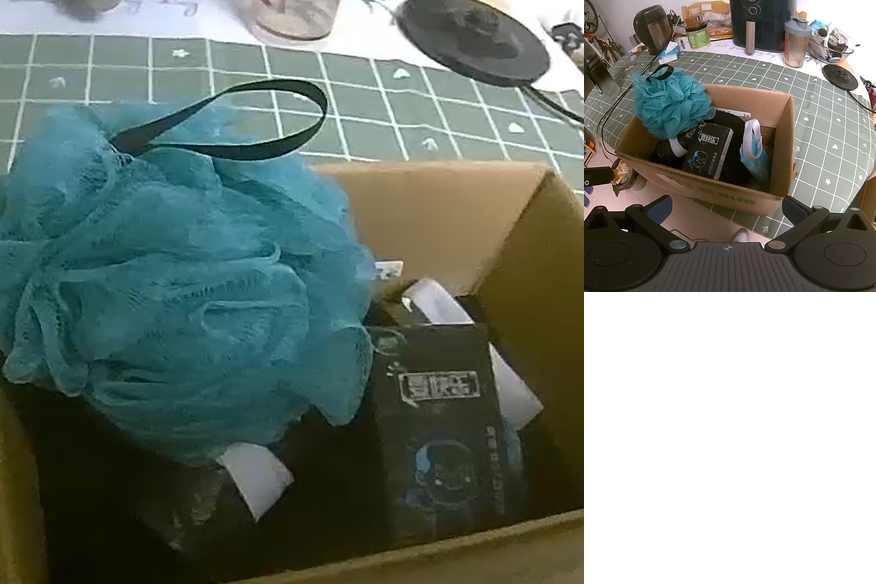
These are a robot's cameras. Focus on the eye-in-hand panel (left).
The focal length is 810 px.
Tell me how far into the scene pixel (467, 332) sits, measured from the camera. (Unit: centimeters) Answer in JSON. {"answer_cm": 26.7}
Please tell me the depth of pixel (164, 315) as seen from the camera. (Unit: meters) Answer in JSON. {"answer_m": 0.195}
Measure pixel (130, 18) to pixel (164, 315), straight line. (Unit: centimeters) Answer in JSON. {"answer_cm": 51.2}
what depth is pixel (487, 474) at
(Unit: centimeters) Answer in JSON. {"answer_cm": 24.9}
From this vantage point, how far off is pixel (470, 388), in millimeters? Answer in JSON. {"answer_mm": 259}
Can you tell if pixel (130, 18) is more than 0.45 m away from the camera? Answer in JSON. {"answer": true}
